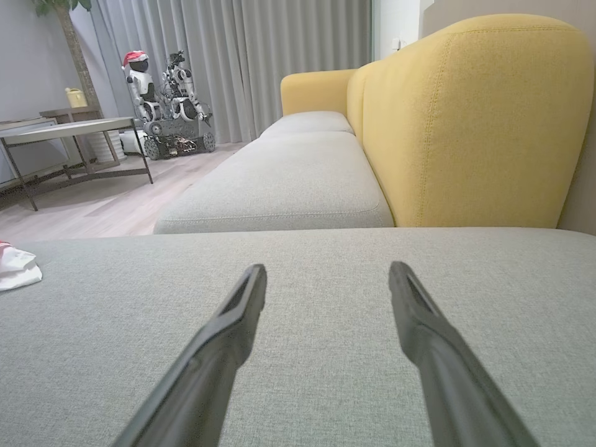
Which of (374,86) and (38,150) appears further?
(38,150)

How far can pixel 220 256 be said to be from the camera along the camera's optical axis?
429mm

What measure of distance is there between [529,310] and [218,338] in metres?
0.315

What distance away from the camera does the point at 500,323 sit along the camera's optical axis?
0.843 ft

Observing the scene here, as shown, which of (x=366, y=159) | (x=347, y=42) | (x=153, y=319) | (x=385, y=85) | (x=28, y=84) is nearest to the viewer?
(x=153, y=319)

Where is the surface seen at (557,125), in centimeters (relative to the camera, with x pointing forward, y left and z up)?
(49.4, -44.6, 17.0)

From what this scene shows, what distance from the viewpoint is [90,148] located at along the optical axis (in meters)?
3.040

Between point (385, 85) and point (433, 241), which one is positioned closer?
point (433, 241)

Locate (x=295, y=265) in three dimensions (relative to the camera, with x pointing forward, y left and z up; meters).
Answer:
(0.377, 0.003, -0.052)

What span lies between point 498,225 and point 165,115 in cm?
368.5

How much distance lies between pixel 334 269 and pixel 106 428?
253 millimetres

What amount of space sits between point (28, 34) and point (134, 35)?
1.114m

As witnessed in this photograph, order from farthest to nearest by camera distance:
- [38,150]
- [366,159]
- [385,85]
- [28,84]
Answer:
[28,84] > [38,150] > [366,159] > [385,85]

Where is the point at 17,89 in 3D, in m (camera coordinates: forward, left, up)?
(2.651, 2.281, 1.089)

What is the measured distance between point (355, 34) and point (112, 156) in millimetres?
2818

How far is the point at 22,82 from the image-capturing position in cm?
269.5

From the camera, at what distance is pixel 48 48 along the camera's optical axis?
2.964 metres

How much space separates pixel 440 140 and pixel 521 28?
20.7 centimetres

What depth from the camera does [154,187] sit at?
7.494ft

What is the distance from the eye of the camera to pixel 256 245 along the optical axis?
454mm

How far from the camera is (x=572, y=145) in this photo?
1.660 ft

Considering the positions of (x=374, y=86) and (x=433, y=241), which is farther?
(x=374, y=86)

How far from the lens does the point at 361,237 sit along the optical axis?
1.476ft
